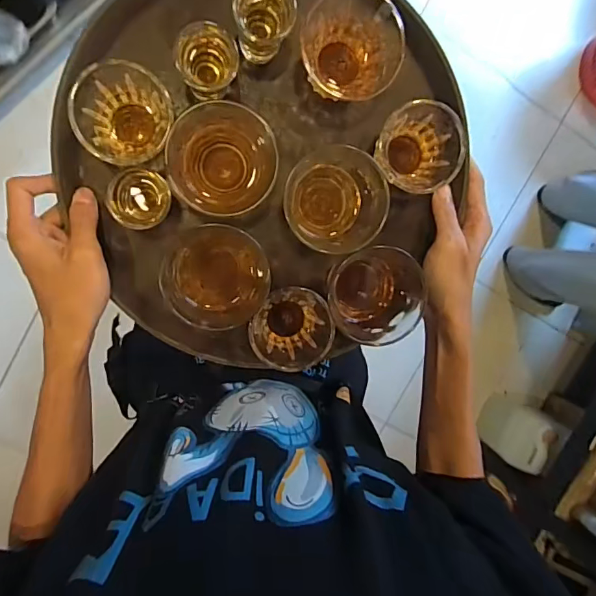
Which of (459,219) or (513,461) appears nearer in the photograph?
(459,219)

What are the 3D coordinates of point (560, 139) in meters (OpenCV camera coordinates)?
(0.871, -0.526, 1.519)

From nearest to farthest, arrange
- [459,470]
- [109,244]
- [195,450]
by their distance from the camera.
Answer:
1. [195,450]
2. [109,244]
3. [459,470]

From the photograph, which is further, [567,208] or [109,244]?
[567,208]

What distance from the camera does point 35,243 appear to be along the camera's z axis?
1.126ft

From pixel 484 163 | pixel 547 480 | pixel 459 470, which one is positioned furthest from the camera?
pixel 484 163

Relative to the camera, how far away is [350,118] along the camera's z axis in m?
0.406

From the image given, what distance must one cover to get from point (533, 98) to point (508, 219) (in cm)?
39.3

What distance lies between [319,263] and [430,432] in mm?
204

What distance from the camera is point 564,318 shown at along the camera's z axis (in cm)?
162.1

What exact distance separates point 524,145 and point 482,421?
96.2 centimetres

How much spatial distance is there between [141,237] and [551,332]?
164.3 cm

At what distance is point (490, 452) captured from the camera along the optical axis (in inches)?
62.03

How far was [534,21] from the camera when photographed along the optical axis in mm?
1902

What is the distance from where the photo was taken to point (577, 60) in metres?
1.471

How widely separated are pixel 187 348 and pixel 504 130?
1.476 m

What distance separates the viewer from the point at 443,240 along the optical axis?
392mm

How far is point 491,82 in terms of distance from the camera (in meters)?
1.519

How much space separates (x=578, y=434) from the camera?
129.0 cm

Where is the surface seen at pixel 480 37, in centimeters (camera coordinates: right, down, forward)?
(81.0, -115.7, 203.8)

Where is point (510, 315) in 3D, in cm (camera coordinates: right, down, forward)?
(76.5, 6.4, 164.7)

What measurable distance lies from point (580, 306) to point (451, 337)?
1438mm

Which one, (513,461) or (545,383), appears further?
(545,383)
